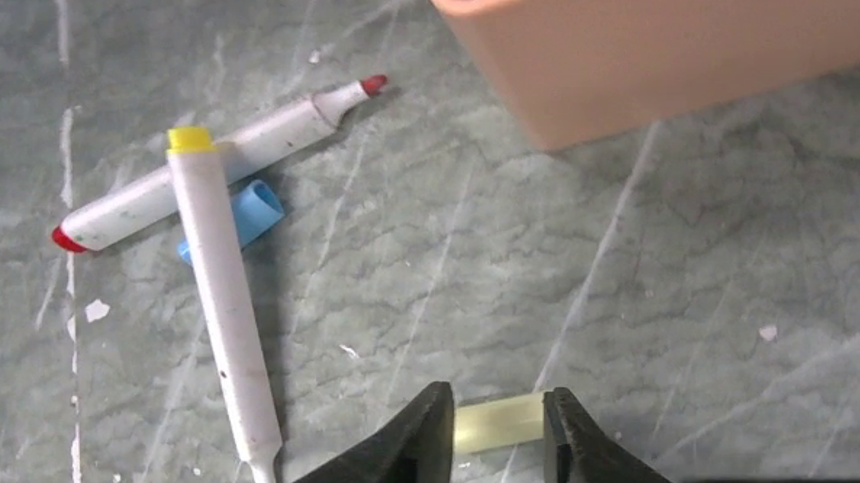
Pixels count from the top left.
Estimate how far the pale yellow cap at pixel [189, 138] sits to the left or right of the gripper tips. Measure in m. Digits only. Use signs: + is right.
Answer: -0.081
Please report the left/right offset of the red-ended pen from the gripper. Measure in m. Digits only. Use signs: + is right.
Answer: -0.057
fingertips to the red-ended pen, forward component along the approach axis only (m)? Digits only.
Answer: 0.072
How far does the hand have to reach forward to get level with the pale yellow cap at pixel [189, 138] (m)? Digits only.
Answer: 0.060
